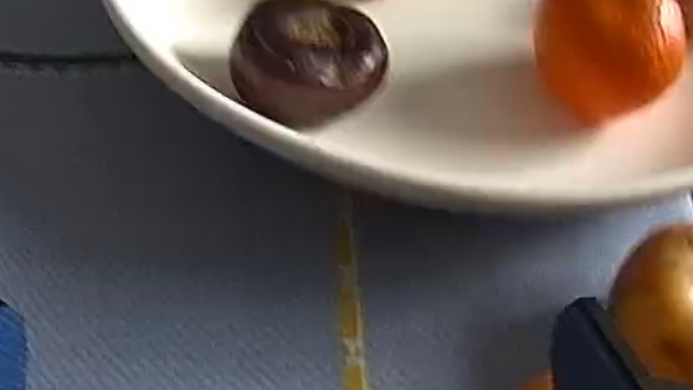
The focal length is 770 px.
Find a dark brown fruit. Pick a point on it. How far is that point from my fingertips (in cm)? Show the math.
Where the fingertips would meet: at (285, 309), depth ≈ 13.1 cm
Dark brown fruit: at (308, 61), depth ≈ 19.9 cm
Forward = object depth - fingertip depth = 19.9 - 13.1 = 6.8 cm
Right of the fingertips ≈ 0.6 cm
Down from the fingertips ≈ -4.7 cm
Straight-line distance = √(forward² + right² + down²) = √(6.8² + 0.6² + (-4.7)²) = 8.3 cm
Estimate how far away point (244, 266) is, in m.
0.19
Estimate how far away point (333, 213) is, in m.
0.20
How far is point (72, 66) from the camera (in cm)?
24.5
